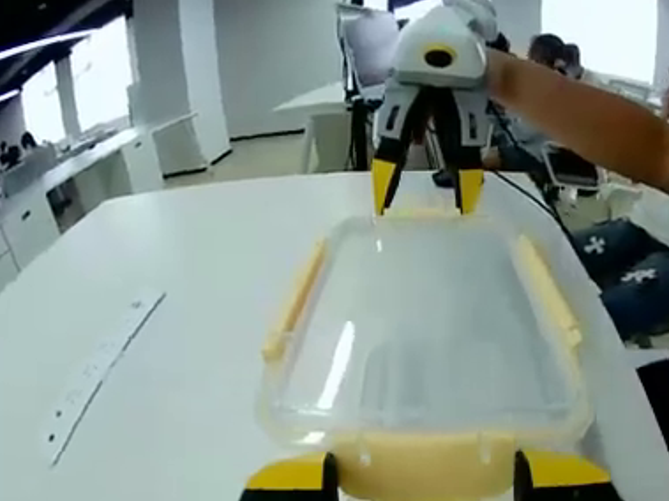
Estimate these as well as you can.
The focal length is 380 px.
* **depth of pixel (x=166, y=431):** 291 mm
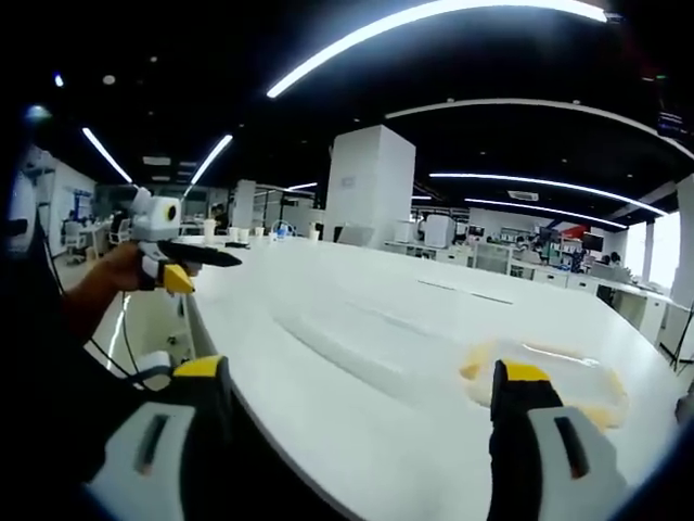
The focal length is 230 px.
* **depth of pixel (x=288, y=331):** 282 mm
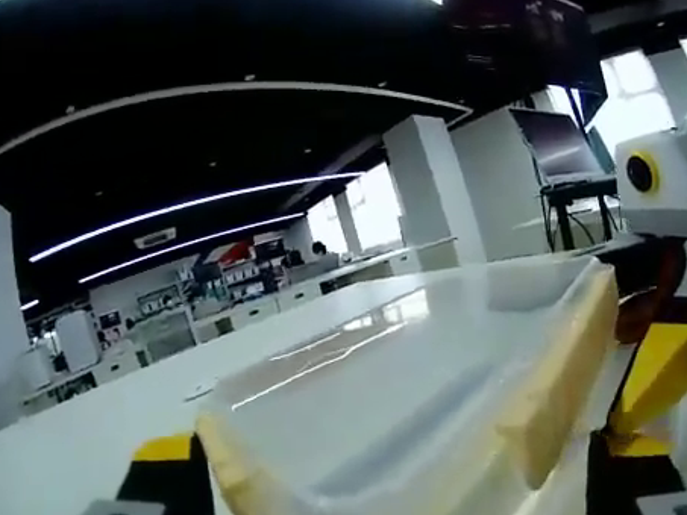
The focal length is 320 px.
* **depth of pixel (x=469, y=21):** 606 mm
